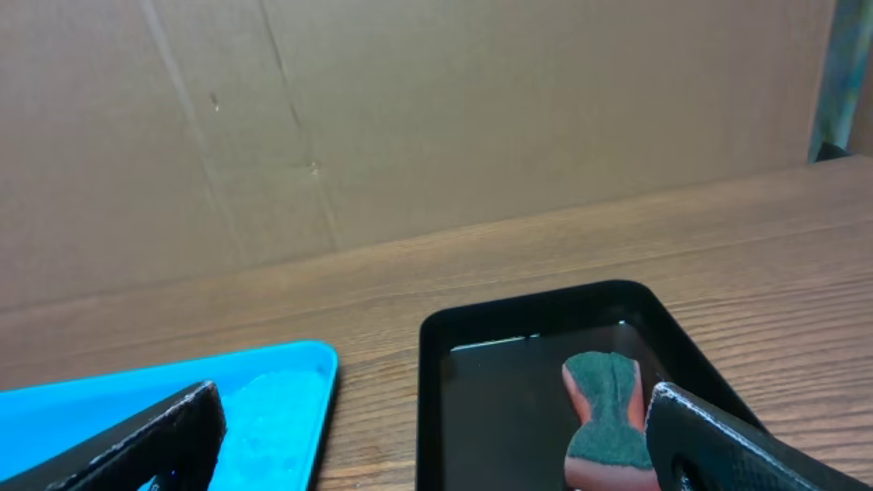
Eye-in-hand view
approach-axis distance from the gripper tips to the sponge: 10 centimeters
approach-axis distance from the gripper tips to the black tray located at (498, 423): 16 centimeters
approach-axis distance from the gripper tips to the light blue plate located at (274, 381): 24 centimeters
fingers-to-black tray vertical offset, tool frame: Down 17 centimeters
